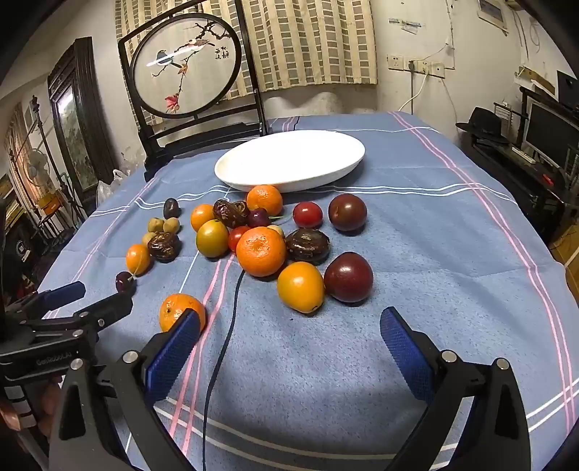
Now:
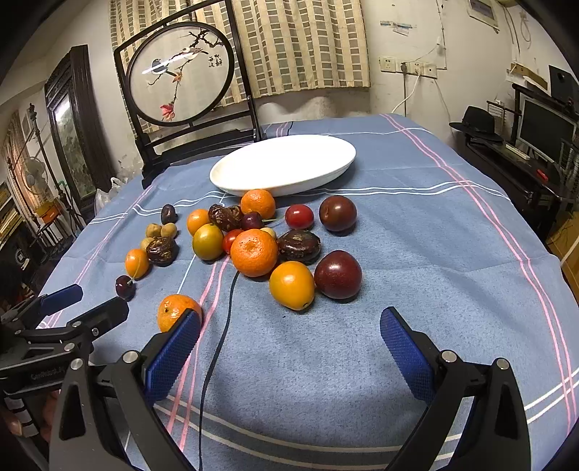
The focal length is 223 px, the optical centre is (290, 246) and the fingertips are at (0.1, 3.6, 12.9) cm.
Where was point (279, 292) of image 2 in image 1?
[287, 293]
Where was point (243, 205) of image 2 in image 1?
[249, 201]
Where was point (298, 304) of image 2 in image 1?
[307, 306]
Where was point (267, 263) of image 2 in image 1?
[275, 262]
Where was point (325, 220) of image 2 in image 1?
[334, 219]
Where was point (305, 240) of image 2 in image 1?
[314, 240]
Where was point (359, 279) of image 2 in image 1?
[370, 283]
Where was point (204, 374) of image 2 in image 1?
[208, 378]
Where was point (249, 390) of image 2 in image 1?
[255, 395]
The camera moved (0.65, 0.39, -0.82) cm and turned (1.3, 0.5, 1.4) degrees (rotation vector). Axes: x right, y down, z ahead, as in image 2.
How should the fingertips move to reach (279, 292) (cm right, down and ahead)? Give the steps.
In image 1: (287, 293)
Lens distortion: small
Without the rotation = (287, 293) rotated by (-1.3, -0.5, -1.4) degrees = (286, 298)
Shift in x = 286 - 279 = 7 px, too small to triangulate
Estimated depth ~ 17.2 cm
Right of the camera = (x - centre x) * depth / focal length = (279 - 290) * 17.2 / 223 = -0.8 cm
Down from the camera = (y - centre y) * depth / focal length = (292 - 246) * 17.2 / 223 = 3.5 cm
Offset = (right, down, depth) - fingertips = (-0.8, 3.5, 17.2) - (0.1, 3.6, 12.9) = (-0.9, -0.1, 4.3) cm
Between the fingers? no
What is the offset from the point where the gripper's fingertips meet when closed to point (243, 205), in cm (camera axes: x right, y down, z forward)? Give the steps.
In image 1: (249, 201)
Lens distortion: small
Without the rotation = (249, 201) rotated by (-1.3, -0.5, -1.4) degrees = (246, 207)
Shift in x = 246 - 243 = 3 px, too small to triangulate
Estimated depth ~ 27.1 cm
Right of the camera ~ -5.9 cm
Down from the camera ~ -5.0 cm
Offset = (right, down, depth) - fingertips = (-5.9, -5.0, 27.1) - (0.1, 3.6, 12.9) = (-6.0, -8.6, 14.2) cm
Between the fingers? no
